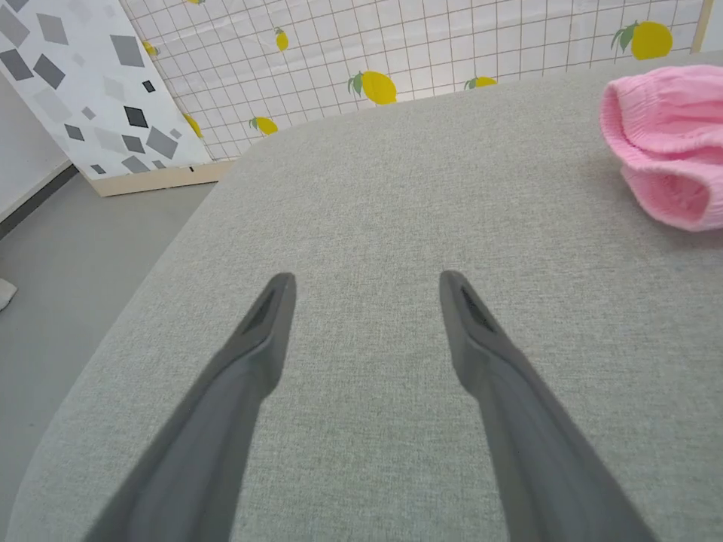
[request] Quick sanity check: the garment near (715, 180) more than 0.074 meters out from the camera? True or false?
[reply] true
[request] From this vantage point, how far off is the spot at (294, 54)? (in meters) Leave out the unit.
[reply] 0.867
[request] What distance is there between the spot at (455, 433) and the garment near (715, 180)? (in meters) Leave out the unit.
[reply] 0.168
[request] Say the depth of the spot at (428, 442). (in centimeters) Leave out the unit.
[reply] 17.3
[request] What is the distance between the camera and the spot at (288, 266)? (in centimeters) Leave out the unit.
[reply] 27.3
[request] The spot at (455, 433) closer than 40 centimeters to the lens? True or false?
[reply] true
